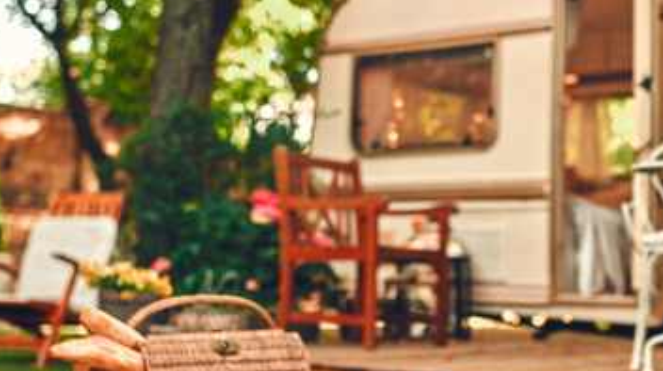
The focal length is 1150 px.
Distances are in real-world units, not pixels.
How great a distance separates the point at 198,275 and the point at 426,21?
89.2 inches

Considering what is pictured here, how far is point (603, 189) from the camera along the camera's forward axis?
8901mm

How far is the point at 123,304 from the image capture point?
623 centimetres

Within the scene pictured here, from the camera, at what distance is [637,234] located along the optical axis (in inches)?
234

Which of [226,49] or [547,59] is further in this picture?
[226,49]

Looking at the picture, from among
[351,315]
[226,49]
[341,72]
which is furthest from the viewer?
[226,49]

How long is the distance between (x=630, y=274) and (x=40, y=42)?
982 centimetres

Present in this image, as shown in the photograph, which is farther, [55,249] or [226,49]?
[226,49]

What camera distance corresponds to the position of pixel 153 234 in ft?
24.7

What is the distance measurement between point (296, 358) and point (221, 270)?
3.19 metres

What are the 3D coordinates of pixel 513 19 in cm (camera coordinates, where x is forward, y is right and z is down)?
(721, 114, -104)

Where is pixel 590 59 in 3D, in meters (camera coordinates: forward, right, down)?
(8.98, 2.04, -1.00)

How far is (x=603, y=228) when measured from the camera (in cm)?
755

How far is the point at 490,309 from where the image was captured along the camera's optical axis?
23.6ft

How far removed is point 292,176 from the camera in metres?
6.66

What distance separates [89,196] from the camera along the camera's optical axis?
828 cm

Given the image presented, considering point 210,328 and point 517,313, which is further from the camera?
point 517,313

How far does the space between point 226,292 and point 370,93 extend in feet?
6.22

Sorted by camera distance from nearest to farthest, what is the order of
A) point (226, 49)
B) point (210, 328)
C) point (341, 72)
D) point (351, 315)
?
point (210, 328), point (351, 315), point (341, 72), point (226, 49)

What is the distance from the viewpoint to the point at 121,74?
14.7 m

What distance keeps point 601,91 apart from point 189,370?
6239 mm

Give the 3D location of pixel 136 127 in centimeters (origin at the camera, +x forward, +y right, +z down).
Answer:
(1449, -239, -71)

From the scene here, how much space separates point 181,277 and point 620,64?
389cm
